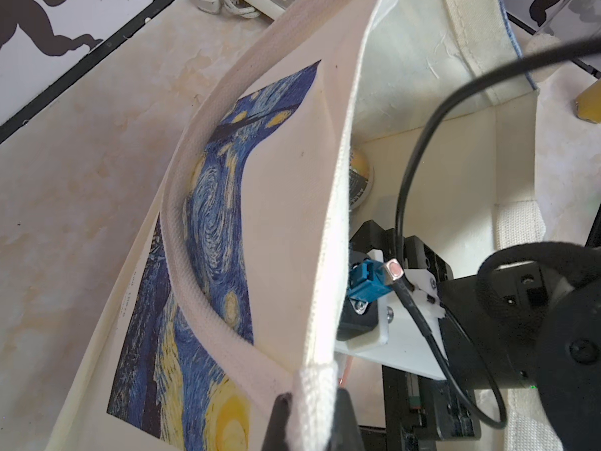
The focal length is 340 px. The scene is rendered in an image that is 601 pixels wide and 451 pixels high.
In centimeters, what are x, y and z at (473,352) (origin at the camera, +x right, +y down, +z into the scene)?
(9.0, 6.1, 17.3)

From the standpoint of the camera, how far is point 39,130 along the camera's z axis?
1.403ft

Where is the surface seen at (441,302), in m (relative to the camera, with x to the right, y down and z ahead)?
(0.078, 0.039, 0.184)

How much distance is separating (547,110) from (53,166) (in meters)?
0.73

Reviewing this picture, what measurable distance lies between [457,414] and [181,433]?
0.469ft

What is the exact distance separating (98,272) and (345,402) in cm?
38.5

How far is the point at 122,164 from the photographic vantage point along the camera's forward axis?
427 millimetres

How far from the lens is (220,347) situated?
0.432ft

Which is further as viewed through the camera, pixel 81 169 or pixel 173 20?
pixel 173 20

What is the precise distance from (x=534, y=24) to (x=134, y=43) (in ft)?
2.47

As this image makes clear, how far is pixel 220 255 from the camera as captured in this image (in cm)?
15.5

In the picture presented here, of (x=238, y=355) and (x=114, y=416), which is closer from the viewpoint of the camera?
(x=238, y=355)

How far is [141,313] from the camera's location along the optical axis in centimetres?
22.4

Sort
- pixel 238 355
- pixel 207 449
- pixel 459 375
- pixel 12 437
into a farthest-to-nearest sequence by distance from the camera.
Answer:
pixel 12 437 > pixel 459 375 > pixel 207 449 > pixel 238 355

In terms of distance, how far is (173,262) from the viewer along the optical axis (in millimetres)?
187

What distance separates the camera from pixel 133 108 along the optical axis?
17.83 inches

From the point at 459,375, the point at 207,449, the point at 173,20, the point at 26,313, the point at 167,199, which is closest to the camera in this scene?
the point at 207,449

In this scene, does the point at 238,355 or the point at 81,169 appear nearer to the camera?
the point at 238,355

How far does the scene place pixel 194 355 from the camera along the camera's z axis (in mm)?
162

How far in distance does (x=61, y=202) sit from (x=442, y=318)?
0.43 m

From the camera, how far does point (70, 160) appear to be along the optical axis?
42.1 centimetres

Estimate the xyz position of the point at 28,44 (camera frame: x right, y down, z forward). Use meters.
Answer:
(-0.345, -0.215, 0.427)

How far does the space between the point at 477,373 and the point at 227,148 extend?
0.17 m
